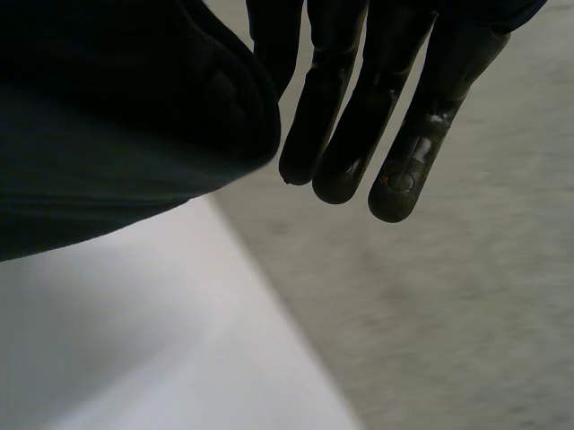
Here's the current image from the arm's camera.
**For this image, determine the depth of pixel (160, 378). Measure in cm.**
approximately 24.5 centimeters

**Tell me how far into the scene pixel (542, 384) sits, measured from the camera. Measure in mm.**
approximately 494 millimeters

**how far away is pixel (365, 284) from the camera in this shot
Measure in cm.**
approximately 54.1 centimeters

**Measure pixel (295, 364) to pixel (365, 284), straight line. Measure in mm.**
approximately 160 millimeters

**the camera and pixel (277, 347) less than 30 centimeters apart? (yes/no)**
no

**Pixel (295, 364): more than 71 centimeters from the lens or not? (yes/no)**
no

